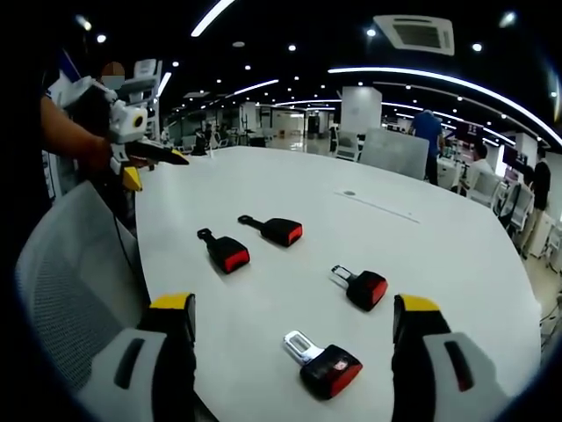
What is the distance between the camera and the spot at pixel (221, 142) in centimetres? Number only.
509
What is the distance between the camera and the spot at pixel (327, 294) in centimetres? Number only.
24
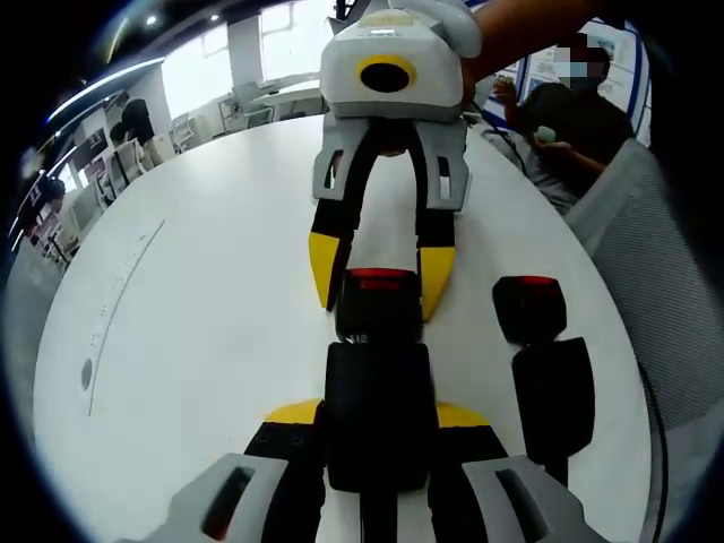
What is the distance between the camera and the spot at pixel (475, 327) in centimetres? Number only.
15
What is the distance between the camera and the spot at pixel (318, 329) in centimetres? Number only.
15
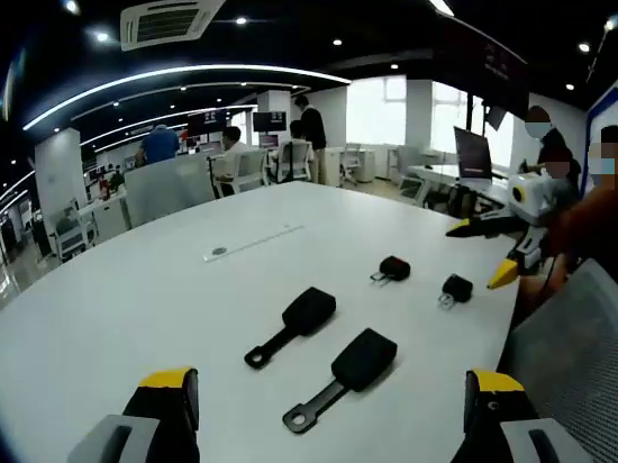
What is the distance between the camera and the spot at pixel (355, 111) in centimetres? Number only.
504
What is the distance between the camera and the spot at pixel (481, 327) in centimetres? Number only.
28
